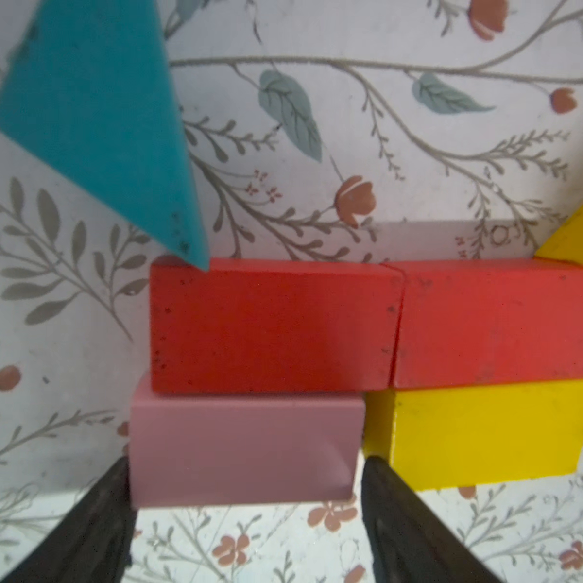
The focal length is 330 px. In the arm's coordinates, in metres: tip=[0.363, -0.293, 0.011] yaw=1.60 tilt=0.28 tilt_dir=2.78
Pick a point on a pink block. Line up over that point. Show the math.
Pink block: at (244, 449)
Spot straight below the gripper: (255, 474)
Gap right in the picture ≈ -0.004 m
Gap up in the picture ≈ 0.016 m
Picture right, in the arm's axes = (cos(yaw), sin(yaw)) = (cos(1.60), sin(1.60)) = (-0.029, 1.000)
Picture up, in the arm's axes = (-sin(yaw), cos(yaw)) = (-1.000, -0.029)
Move = gap right × picture right + gap up × picture up = -0.004 × (-0.029, 1.000) + 0.016 × (-1.000, -0.029) = (-0.016, -0.004) m
Goal = tip + move = (0.363, -0.293) + (-0.016, -0.004) = (0.347, -0.297) m
Length of the move = √((-0.016)² + (-0.004)²) = 0.016 m
Lined up before the move (within 0.02 m)? 0.016 < 0.02, so yes
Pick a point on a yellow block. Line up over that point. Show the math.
Yellow block: at (481, 434)
Spot straight below the gripper: (255, 474)
Gap right in the picture ≈ 0.065 m
Gap up in the picture ≈ 0.011 m
Picture right, in the arm's axes = (cos(yaw), sin(yaw)) = (cos(1.60), sin(1.60)) = (-0.029, 1.000)
Picture up, in the arm's axes = (-sin(yaw), cos(yaw)) = (-1.000, -0.029)
Move = gap right × picture right + gap up × picture up = 0.065 × (-0.029, 1.000) + 0.011 × (-1.000, -0.029) = (-0.013, 0.065) m
Goal = tip + move = (0.363, -0.293) + (-0.013, 0.065) = (0.350, -0.228) m
Length of the move = √((-0.013)² + 0.065²) = 0.066 m
Lined up before the move (within 0.02 m)? 0.066 ≥ 0.02, so no
